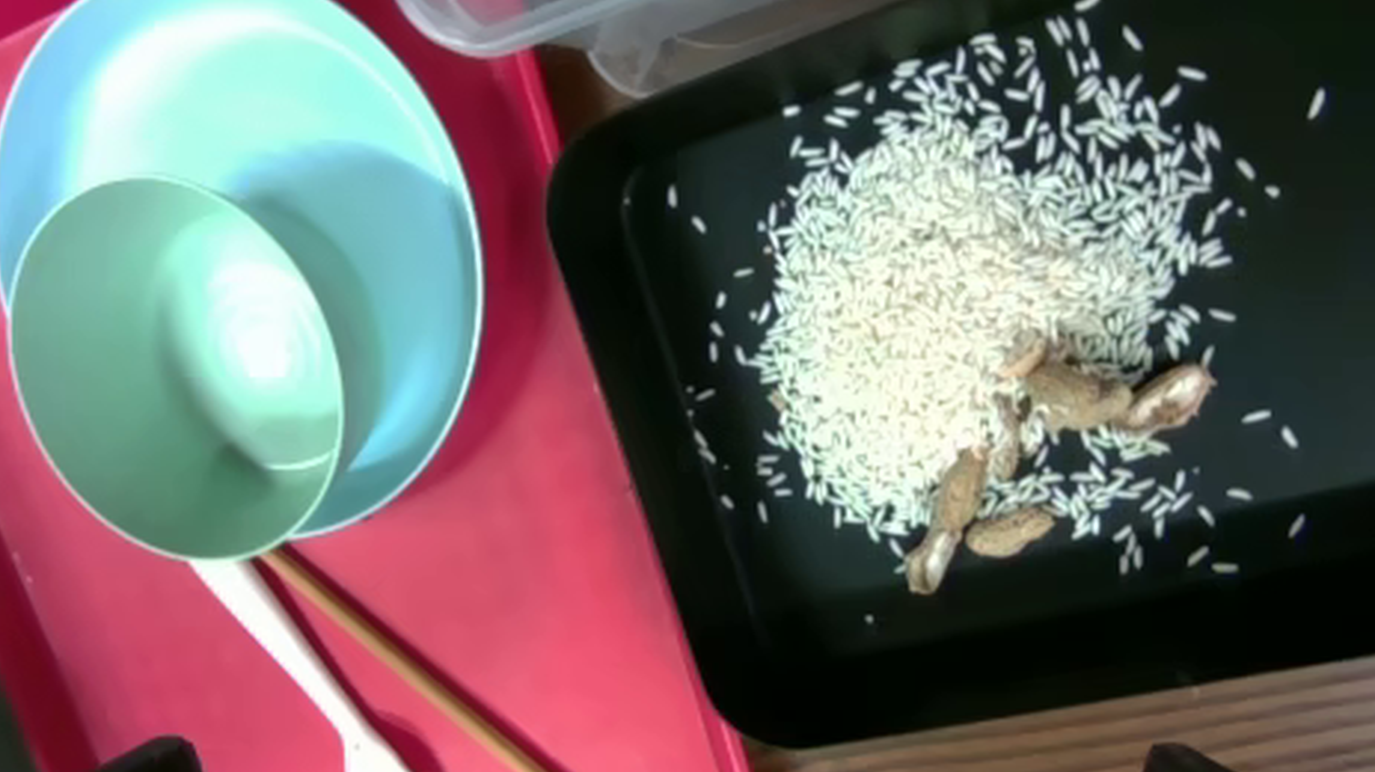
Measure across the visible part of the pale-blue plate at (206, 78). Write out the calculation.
True size ≈ 17.9 cm
Opposite edges: (34, 48), (467, 381)
Apparent size = √((467 - 34)² + (381 - 48)²) = 546 px
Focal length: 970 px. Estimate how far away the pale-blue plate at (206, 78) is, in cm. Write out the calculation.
Depth = focal length × true size / apparent size = 970 × 17.9 / 546 = 31.8 cm
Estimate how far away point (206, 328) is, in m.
0.338
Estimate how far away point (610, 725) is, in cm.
34.2
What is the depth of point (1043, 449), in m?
0.280
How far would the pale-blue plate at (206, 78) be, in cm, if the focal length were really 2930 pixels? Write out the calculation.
Depth = focal length × true size / apparent size = 2930 × 17.9 / 546 = 96.1 cm
